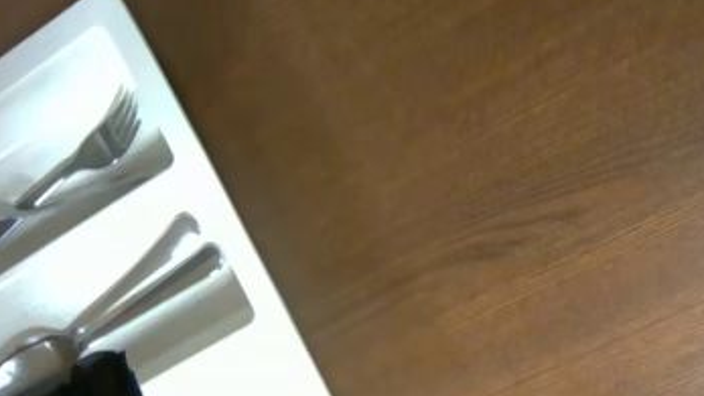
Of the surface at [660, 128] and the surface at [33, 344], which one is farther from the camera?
the surface at [33, 344]
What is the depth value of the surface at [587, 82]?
36.3 centimetres
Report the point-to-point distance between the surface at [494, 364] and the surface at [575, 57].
18.9 centimetres
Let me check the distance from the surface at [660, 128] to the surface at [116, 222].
33.4 centimetres
